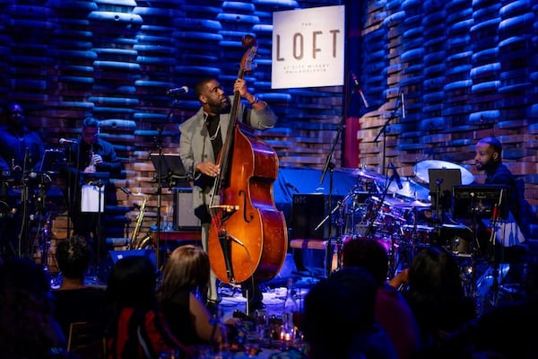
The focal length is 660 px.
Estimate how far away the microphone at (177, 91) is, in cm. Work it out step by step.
Opposite edges: (166, 93), (188, 88)
Real size across the line of sight ~ 25.5 cm
Apparent size = sqrt((188 - 166)**2 + (93 - 88)**2) = 23 px
Distance = focal length * real size / apparent size = 660 * 25.5 / 23 = 731.7 cm
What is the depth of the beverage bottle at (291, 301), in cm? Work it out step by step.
Opposite edges: (292, 280), (288, 331)
Real size across the line of sight ~ 33.3 cm
Apparent size = sqrt((292 - 288)**2 + (331 - 280)**2) = 51 px
Distance = focal length * real size / apparent size = 660 * 33.3 / 51 = 430.9 cm
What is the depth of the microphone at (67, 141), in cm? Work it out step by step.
Opposite edges: (58, 141), (76, 141)
Real size across the line of sight ~ 24.4 cm
Apparent size = 76 - 58 = 18 px
Distance = focal length * real size / apparent size = 660 * 24.4 / 18 = 894.7 cm
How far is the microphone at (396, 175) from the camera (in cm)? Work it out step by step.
Opposite edges: (391, 162), (399, 189)
Real size across the line of sight ~ 33.3 cm
Apparent size = sqrt((399 - 391)**2 + (189 - 162)**2) = 28 px
Distance = focal length * real size / apparent size = 660 * 33.3 / 28 = 784.9 cm
